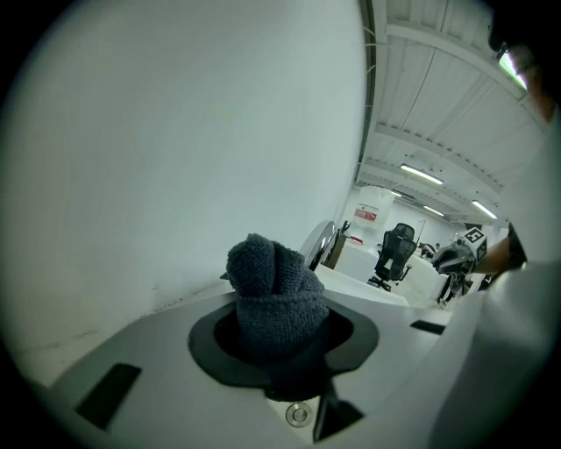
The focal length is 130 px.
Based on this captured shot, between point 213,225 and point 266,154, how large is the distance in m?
0.100

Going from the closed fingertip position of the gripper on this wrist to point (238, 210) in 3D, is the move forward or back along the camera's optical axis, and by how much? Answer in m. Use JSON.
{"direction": "forward", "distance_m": 0.033}

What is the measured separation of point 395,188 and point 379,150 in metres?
2.444

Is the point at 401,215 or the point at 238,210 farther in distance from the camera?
the point at 401,215

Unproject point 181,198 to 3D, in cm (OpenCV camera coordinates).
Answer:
(-7.2, -1.8, 8.4)

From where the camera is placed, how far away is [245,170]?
0.426 feet

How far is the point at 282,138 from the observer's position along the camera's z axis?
0.524 ft

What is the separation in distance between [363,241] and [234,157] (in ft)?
3.442

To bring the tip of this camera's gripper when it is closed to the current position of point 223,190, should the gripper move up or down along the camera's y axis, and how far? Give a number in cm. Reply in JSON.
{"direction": "up", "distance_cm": 8.4}

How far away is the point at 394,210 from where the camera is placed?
4308 millimetres

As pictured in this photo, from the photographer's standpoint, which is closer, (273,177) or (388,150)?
(273,177)

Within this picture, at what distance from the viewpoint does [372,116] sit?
1484mm

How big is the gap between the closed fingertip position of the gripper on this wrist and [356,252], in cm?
96.2

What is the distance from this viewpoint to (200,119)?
0.071m

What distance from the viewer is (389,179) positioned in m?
3.791

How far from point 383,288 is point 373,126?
2.800 m

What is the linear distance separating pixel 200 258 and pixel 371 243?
1.084 meters

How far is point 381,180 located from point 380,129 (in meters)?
3.349

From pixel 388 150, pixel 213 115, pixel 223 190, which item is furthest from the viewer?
pixel 388 150

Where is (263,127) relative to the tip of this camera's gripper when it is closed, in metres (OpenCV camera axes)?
(-0.026, -0.157, 0.014)

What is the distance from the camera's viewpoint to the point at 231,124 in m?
0.094

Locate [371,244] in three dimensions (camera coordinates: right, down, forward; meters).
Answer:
(0.690, 0.158, 0.880)

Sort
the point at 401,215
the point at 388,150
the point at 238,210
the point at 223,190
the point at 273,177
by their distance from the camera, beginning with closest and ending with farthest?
the point at 223,190
the point at 238,210
the point at 273,177
the point at 388,150
the point at 401,215

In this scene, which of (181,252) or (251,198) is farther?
(251,198)

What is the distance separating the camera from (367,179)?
4.742 m

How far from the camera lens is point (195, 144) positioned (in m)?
0.077

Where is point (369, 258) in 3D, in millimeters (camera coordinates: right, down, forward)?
(644, 252, 832)
